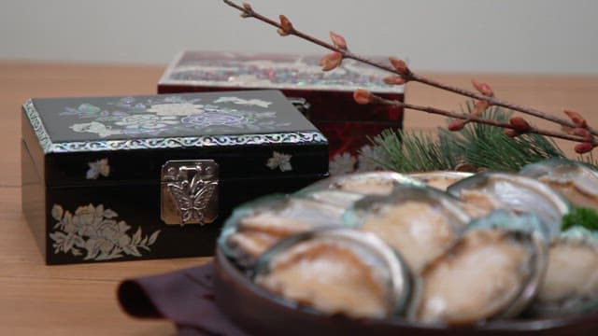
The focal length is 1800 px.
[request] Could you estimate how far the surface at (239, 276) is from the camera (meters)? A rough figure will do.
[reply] 0.94 m
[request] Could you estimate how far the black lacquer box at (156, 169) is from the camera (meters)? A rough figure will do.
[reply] 1.20 m
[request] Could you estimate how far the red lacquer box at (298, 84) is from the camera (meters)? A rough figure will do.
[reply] 1.47 m
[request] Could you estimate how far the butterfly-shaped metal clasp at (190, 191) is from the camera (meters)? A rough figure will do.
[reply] 1.20 m
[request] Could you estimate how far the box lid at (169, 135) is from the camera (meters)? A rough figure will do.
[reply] 1.21 m
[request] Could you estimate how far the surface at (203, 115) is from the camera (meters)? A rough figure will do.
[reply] 1.27 m
